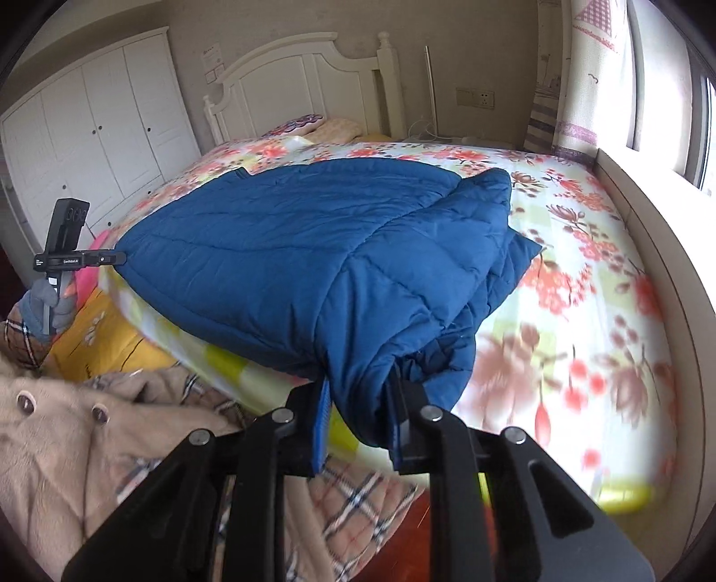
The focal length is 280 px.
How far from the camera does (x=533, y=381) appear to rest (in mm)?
169

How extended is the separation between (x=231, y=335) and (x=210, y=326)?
0.022m

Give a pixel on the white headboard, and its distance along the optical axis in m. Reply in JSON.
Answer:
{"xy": [313, 72], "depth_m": 1.122}

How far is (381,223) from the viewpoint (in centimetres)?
16.1

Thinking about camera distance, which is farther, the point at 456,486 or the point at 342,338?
the point at 342,338

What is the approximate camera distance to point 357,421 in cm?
10.1

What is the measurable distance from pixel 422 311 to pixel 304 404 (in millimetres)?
68

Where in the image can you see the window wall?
[649, 215]

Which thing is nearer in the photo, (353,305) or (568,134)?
(353,305)

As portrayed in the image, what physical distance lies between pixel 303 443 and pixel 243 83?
2044 millimetres

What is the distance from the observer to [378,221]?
0.164m

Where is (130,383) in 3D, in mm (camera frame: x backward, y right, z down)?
(-245, -285, 112)

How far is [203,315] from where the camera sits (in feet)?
0.521

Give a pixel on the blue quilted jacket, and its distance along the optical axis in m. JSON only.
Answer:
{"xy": [313, 251], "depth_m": 0.146}

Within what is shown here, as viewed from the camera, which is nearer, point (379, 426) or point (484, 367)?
point (379, 426)

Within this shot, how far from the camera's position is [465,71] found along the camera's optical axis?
852 mm

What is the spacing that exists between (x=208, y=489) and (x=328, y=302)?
8.7 centimetres

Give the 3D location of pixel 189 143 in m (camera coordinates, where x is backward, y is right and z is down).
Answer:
(-1.867, -1.517, -1.358)

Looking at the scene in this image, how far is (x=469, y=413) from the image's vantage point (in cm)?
16.6

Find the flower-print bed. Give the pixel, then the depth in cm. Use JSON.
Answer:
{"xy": [581, 278], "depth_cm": 22.2}

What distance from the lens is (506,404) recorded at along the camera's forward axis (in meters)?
0.164
